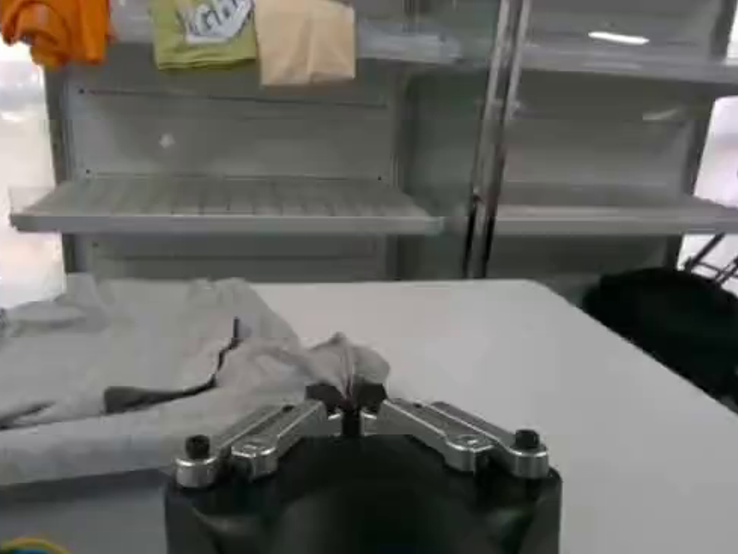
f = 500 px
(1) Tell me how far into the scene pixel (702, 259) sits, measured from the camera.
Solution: About 1.9 meters.
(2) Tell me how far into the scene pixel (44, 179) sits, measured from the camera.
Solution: About 1.3 meters.
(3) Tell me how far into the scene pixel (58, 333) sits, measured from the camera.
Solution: About 0.4 meters.
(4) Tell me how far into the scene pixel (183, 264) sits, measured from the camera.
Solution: About 1.4 meters.
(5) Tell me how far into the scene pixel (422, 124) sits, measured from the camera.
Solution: About 1.3 meters.
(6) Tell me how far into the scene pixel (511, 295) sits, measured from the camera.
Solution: About 0.6 meters.
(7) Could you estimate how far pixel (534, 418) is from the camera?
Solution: Around 0.4 meters.
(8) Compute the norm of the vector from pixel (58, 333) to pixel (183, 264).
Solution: 1.0 meters or so.
